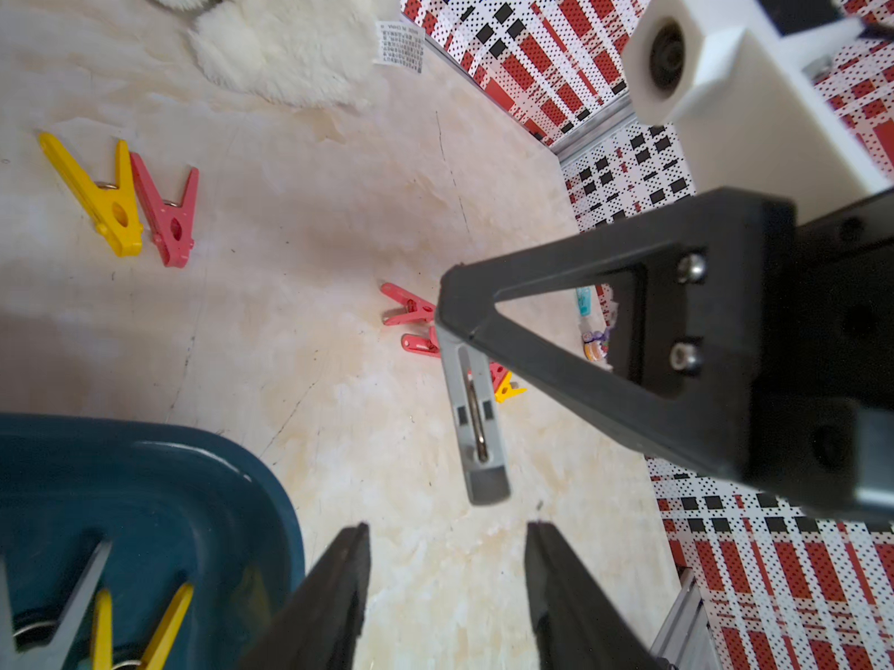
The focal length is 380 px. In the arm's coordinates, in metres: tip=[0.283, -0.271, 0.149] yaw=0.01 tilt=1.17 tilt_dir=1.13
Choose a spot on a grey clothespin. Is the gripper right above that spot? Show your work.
Grey clothespin: at (475, 417)
Spot straight below the gripper: (308, 546)
Offset right in the image: about -0.002 m
Offset up in the image: about 0.028 m
Image right, in the arm's axes = (cos(yaw), sin(yaw)) = (cos(0.01), sin(0.01)) = (1.000, 0.010)
Image up, in the arm's axes = (-sin(yaw), cos(yaw)) = (-0.010, 1.000)
Move = offset right * image right + offset up * image up = -0.002 * (1.000, 0.010) + 0.028 * (-0.010, 1.000) = (-0.002, 0.028) m
Target = tip + move = (0.283, -0.271) + (-0.002, 0.028) = (0.281, -0.243) m
Length of the move = sqrt((-0.002)^2 + 0.028^2) = 0.028 m
Lined up (within 0.02 m)? 0.028 >= 0.02, so no
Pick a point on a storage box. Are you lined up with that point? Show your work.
Storage box: at (136, 493)
Spot straight below the gripper: (308, 546)
Offset right in the image: about -0.049 m
Offset up in the image: about 0.018 m
Image right, in the arm's axes = (cos(yaw), sin(yaw)) = (cos(0.01), sin(0.01)) = (1.000, 0.010)
Image up, in the arm's axes = (-sin(yaw), cos(yaw)) = (-0.010, 1.000)
Move = offset right * image right + offset up * image up = -0.049 * (1.000, 0.010) + 0.018 * (-0.010, 1.000) = (-0.049, 0.018) m
Target = tip + move = (0.283, -0.271) + (-0.049, 0.018) = (0.234, -0.253) m
Length of the move = sqrt((-0.049)^2 + 0.018^2) = 0.052 m
Lined up (within 0.02 m)? 0.052 >= 0.02, so no
